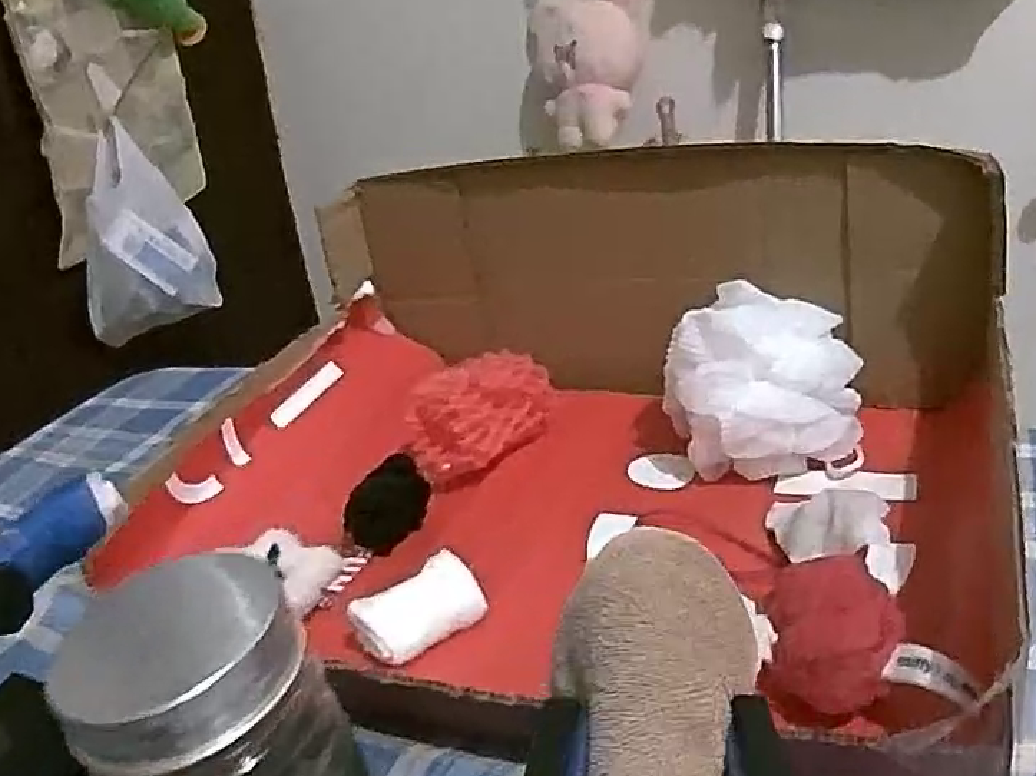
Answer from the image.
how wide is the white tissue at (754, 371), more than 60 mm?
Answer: Yep
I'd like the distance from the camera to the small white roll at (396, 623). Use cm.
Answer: About 31.6 cm from the camera.
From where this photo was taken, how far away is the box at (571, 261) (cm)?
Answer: 46.4 cm from the camera.
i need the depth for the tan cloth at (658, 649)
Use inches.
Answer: Roughly 4.5 in from the viewpoint.
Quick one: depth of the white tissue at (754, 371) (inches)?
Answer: Roughly 15.3 in from the viewpoint.
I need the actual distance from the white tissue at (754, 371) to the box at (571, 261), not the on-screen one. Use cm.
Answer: 13.7 cm
